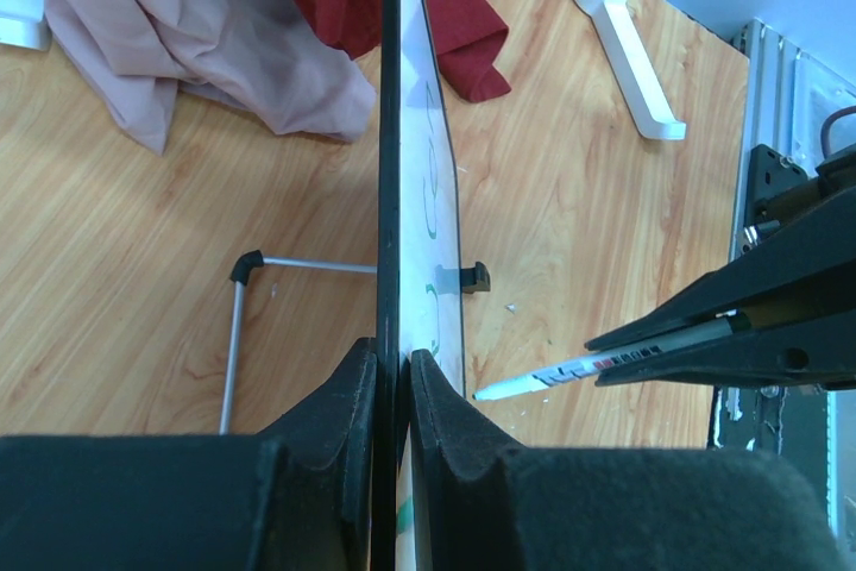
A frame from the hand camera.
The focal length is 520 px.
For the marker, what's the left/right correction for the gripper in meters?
right by 0.089 m

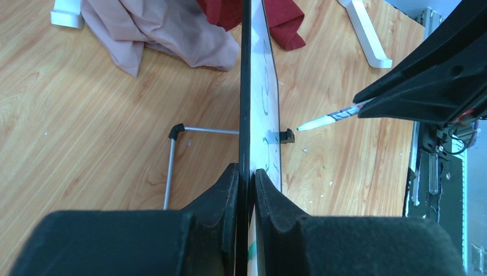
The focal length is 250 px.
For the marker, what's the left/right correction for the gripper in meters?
right by 0.097 m

